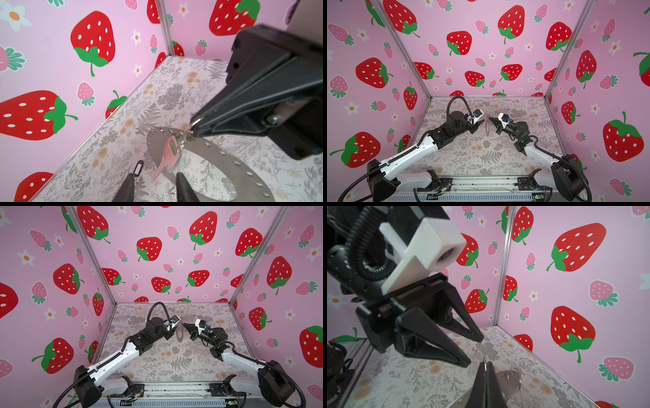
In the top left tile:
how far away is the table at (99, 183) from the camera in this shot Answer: 0.388 metres
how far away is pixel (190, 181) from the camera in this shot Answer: 0.330 metres
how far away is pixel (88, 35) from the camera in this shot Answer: 0.467 metres
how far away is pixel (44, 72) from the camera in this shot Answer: 0.394 metres
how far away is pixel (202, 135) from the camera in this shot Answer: 0.095 metres
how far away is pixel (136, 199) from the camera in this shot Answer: 0.333 metres
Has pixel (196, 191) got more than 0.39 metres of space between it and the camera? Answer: no
